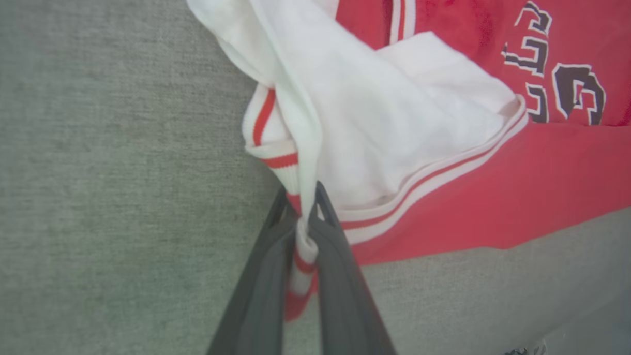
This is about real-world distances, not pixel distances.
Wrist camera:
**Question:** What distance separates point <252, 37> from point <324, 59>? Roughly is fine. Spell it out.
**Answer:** Three centimetres

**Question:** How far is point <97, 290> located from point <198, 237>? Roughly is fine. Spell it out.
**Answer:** Four centimetres

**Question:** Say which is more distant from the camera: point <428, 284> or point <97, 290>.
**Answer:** Point <428, 284>

